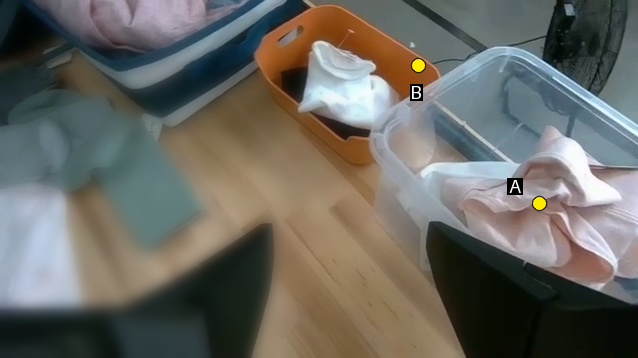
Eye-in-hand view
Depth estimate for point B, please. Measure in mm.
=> Point B sits about 388 millimeters away.
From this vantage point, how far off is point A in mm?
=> That's 216 millimeters.
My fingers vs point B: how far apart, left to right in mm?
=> Just about 102 millimeters to the right.
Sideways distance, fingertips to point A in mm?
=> About 134 millimeters to the right.
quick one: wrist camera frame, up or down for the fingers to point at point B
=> It's up.
